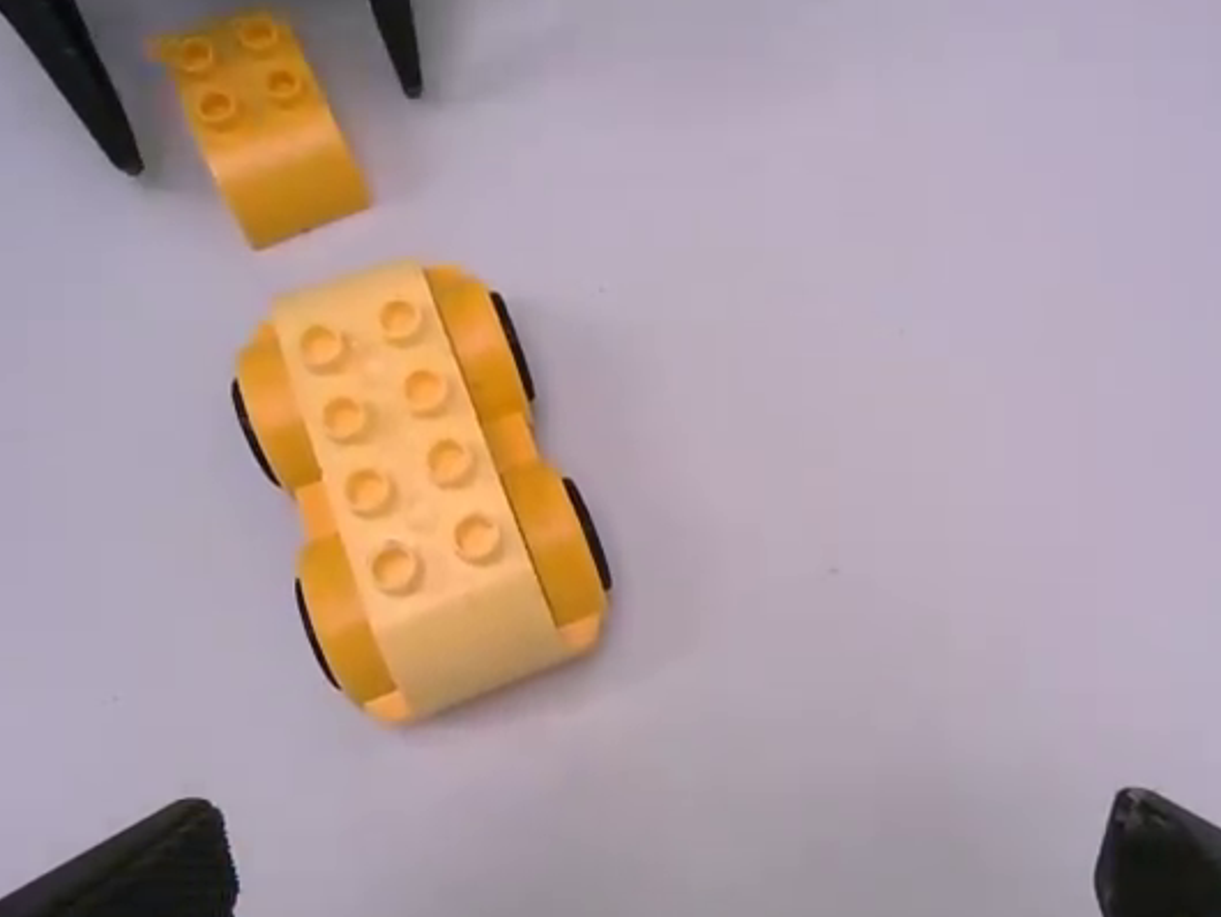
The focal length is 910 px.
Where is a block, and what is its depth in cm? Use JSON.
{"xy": [256, 111], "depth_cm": 21.7}
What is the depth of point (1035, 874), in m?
0.198
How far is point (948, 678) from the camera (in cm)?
20.9
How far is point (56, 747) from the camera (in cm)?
19.3
